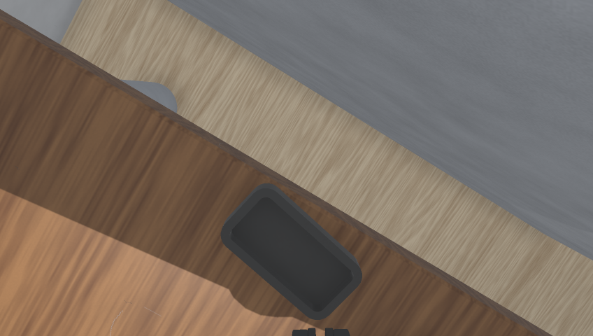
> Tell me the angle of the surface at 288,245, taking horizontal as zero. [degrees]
About 0°.
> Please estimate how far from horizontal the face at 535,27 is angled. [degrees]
About 90°.
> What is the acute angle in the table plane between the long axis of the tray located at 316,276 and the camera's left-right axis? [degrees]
About 43°.
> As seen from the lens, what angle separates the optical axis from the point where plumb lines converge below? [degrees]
About 10°.
